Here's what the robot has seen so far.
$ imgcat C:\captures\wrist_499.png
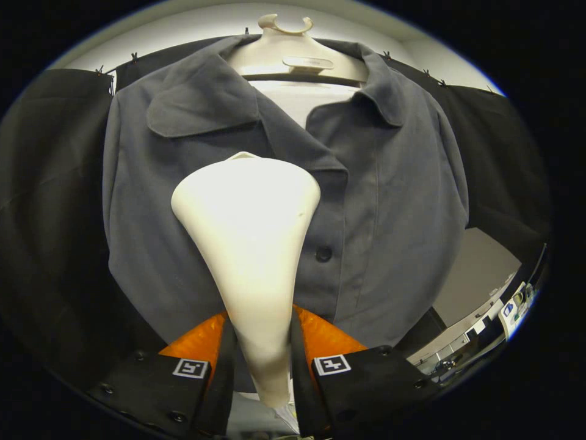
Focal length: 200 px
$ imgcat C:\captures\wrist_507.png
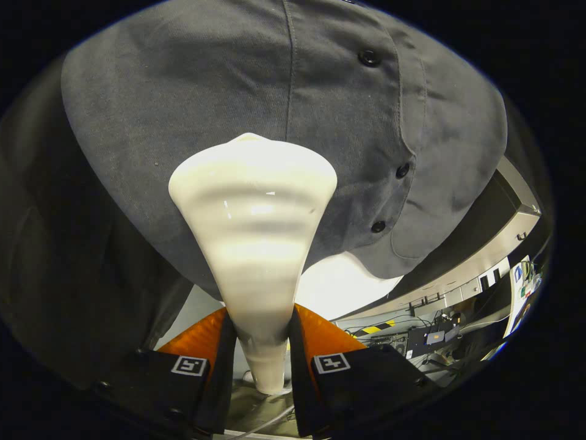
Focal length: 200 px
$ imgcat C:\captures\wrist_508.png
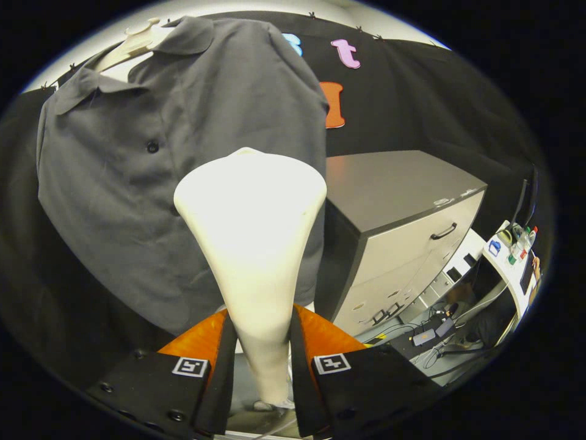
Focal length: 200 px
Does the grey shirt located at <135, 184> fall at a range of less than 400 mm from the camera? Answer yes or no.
Yes
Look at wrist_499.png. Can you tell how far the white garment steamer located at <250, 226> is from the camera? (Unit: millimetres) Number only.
118
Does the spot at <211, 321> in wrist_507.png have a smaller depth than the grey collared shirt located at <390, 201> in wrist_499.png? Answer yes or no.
Yes
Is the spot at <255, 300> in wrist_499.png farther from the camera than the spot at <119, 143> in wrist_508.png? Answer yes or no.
No
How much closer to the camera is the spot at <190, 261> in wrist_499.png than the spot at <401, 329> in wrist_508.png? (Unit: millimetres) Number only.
916
